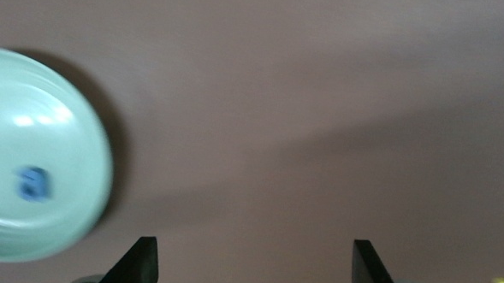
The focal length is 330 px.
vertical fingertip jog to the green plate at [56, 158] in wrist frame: 0.021 meters up
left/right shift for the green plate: 0.205 meters to the left
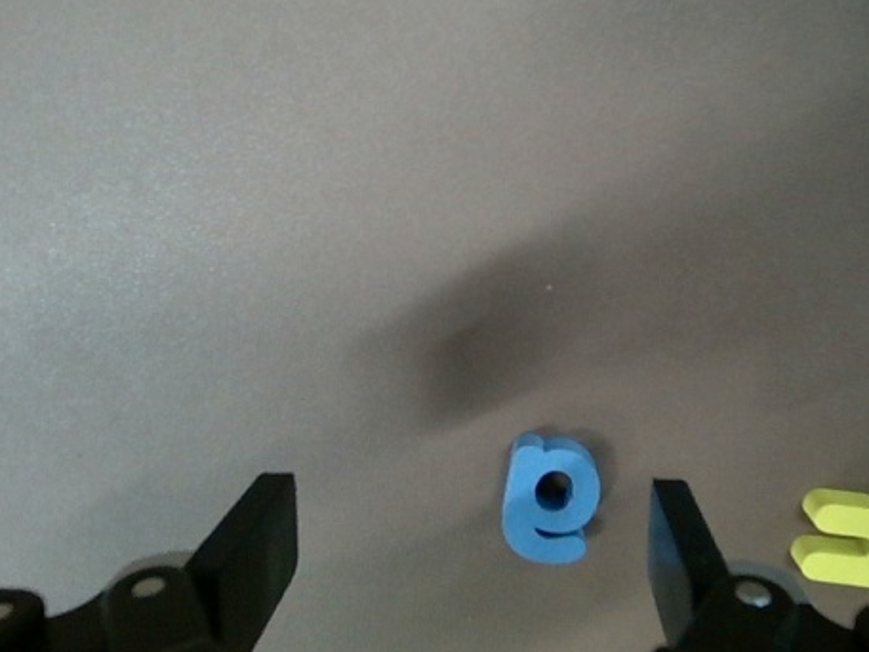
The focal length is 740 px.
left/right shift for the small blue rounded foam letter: 0.020 meters to the right
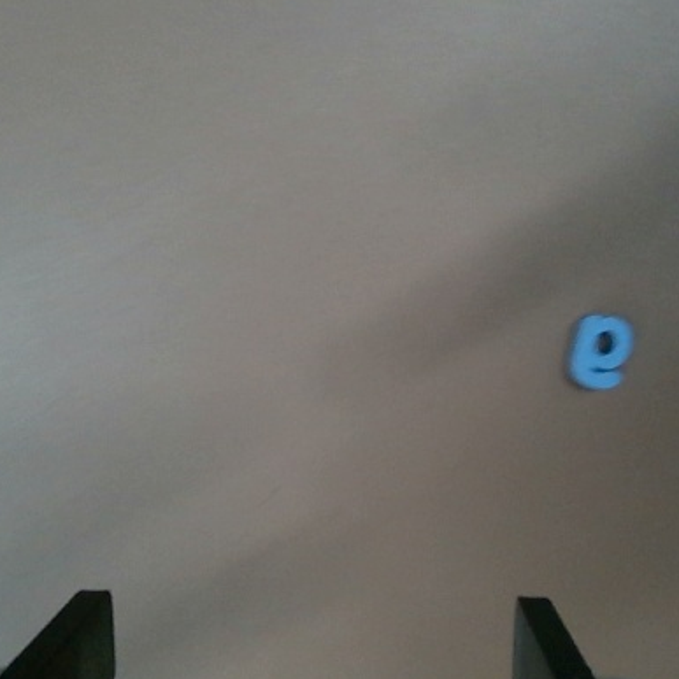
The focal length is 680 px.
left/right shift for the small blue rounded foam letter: 0.123 meters to the right
